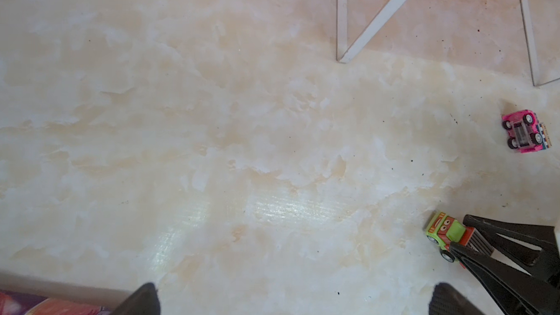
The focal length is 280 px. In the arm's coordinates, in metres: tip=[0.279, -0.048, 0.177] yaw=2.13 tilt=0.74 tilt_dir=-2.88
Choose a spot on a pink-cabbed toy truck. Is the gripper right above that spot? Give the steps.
Pink-cabbed toy truck: at (530, 139)
Where the gripper would land: (250, 240)
Error right in the picture ≈ 0.319 m
Error up in the picture ≈ 0.097 m
Picture right, in the arm's axes = (cos(yaw), sin(yaw)) = (cos(2.13), sin(2.13)) = (-0.531, 0.848)
Picture up, in the arm's axes = (-sin(yaw), cos(yaw)) = (-0.848, -0.531)
Move = error right · picture right + error up · picture up = 0.319 · (-0.531, 0.848) + 0.097 · (-0.848, -0.531) = (-0.252, 0.219) m
New position = tip + move = (0.279, -0.048) + (-0.252, 0.219) = (0.027, 0.171) m
Length of the move = √((-0.252)² + 0.219²) = 0.334 m
Lined up (within 0.02 m)? 0.334 ≥ 0.02, so no
